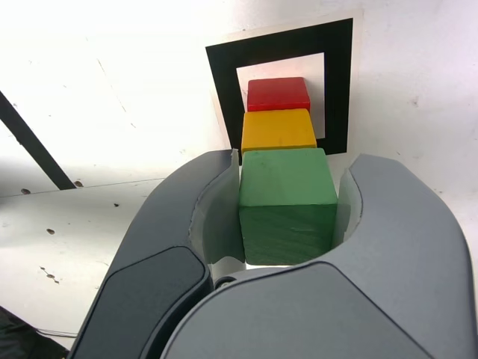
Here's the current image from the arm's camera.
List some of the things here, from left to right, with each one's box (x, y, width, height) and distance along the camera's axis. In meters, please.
1. yellow block: [241, 109, 76, 45], 0.163 m
2. red block: [247, 77, 63, 35], 0.194 m

